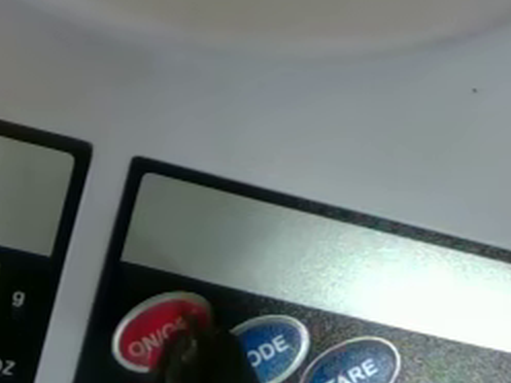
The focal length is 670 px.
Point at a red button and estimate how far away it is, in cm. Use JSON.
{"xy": [147, 326], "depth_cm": 9.6}
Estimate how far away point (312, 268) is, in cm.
9.7
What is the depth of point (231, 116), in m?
0.093
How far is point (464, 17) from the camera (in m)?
0.087
